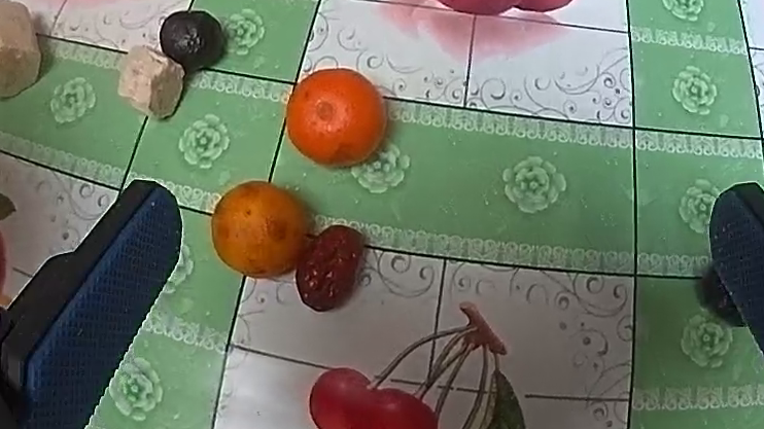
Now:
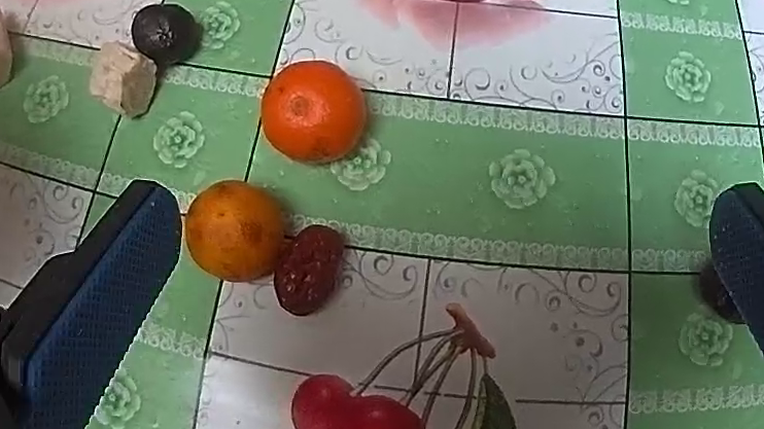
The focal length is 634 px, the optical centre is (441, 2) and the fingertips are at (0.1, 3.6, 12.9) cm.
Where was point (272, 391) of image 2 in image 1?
[291, 383]
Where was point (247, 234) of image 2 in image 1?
[272, 231]
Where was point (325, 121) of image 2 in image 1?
[348, 126]
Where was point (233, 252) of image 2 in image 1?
[259, 249]
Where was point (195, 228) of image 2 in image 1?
[221, 226]
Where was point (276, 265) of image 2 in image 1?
[299, 262]
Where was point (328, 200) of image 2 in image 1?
[350, 201]
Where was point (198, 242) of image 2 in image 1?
[225, 239]
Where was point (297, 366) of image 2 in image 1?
[316, 360]
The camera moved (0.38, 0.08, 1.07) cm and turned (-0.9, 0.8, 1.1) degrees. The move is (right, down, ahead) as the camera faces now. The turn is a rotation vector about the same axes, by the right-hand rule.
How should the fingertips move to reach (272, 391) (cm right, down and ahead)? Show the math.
Match in image 1: (291, 383)
Lens distortion: too large to triangulate
Estimated depth: about 16.5 cm
Right of the camera: about -5.3 cm
Down from the camera: about 12.1 cm
Offset = (right, down, depth) - fingertips = (-5.3, 12.1, 16.5) - (0.1, 3.6, 12.9) = (-5.4, 8.5, 3.6) cm
Between the fingers? no
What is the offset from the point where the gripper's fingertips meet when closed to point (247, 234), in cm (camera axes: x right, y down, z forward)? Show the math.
Match in image 1: (272, 231)
Lens distortion: too large to triangulate
Estimated depth: about 17.3 cm
Right of the camera: about -5.8 cm
Down from the camera: about 6.9 cm
Offset = (right, down, depth) - fingertips = (-5.8, 6.9, 17.3) - (0.1, 3.6, 12.9) = (-5.9, 3.3, 4.4) cm
Between the fingers? no
